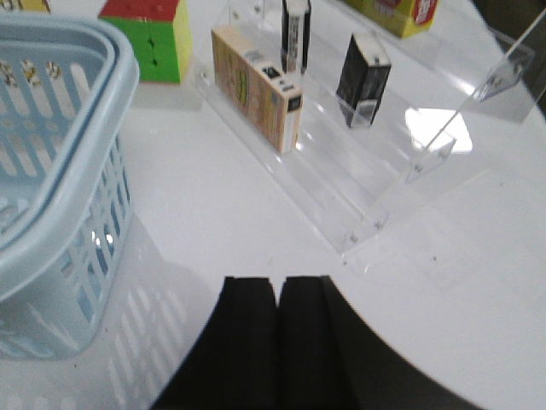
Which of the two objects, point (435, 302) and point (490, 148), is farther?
point (490, 148)

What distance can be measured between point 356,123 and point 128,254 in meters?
0.245

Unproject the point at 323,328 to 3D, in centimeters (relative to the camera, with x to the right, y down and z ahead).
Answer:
(1.2, 2.9, 9.1)

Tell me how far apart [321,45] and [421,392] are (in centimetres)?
61.5

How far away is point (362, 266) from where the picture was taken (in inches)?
15.67

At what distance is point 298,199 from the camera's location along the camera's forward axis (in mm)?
444

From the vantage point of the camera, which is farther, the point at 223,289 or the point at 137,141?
the point at 137,141

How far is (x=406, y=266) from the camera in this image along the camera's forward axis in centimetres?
40.1

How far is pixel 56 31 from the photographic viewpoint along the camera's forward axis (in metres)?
0.302

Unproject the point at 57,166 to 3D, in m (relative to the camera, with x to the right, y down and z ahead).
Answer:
(-0.108, -0.014, 0.214)

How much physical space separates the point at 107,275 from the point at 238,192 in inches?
6.15

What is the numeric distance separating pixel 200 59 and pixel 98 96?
1.166 ft

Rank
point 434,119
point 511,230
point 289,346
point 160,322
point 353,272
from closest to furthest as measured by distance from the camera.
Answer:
point 289,346, point 160,322, point 353,272, point 511,230, point 434,119

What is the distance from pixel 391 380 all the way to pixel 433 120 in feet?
1.716

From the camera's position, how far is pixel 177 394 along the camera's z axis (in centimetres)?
6.9

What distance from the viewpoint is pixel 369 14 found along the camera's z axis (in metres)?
0.404

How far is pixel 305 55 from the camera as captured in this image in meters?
0.444

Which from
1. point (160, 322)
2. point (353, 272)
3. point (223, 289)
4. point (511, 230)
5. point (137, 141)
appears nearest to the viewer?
point (223, 289)

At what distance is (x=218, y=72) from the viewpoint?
52.5 centimetres

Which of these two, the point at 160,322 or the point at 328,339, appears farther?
the point at 160,322

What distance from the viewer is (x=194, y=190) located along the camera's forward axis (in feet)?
1.461

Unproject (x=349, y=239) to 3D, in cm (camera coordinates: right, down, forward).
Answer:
(7.4, 4.2, 39.3)

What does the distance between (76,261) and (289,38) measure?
0.293m
